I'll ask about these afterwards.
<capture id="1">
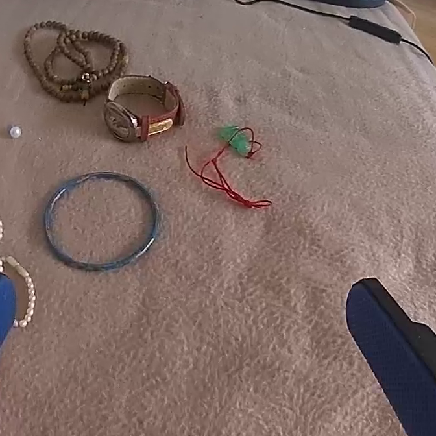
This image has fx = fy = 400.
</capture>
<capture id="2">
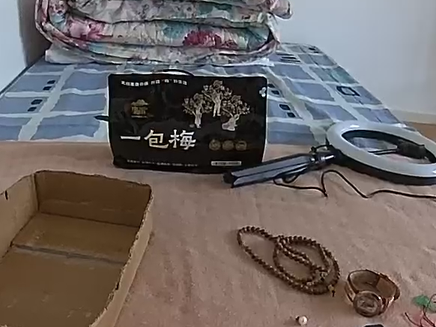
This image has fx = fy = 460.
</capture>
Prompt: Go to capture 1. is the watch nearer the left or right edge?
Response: Left

